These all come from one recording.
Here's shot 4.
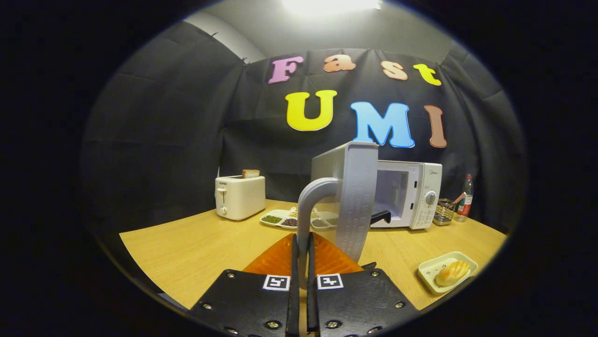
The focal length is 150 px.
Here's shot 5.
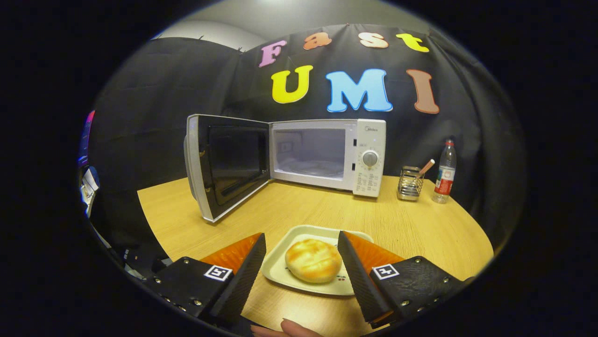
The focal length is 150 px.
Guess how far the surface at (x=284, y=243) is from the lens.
236 millimeters.
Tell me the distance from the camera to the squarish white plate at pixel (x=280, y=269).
185 millimeters.
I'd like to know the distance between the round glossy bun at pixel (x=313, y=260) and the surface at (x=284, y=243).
89 millimeters.
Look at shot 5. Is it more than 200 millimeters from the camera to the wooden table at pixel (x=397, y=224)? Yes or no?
Yes.
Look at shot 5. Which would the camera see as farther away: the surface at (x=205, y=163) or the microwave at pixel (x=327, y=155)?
The microwave at pixel (x=327, y=155).
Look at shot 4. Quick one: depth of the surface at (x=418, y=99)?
612 millimeters.
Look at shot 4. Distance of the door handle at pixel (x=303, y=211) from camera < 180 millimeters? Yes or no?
Yes.
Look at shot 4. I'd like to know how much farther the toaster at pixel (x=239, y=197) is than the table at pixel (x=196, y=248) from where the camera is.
233 millimeters.
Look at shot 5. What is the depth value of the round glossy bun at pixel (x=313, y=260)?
161 millimeters.
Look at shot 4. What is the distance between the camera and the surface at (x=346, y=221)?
116 millimeters.
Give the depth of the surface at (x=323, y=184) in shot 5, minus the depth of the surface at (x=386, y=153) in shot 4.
-193 millimeters.
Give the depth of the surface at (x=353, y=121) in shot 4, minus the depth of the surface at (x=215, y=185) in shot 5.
442 millimeters.
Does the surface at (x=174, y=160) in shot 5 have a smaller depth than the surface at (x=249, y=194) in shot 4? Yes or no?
No.
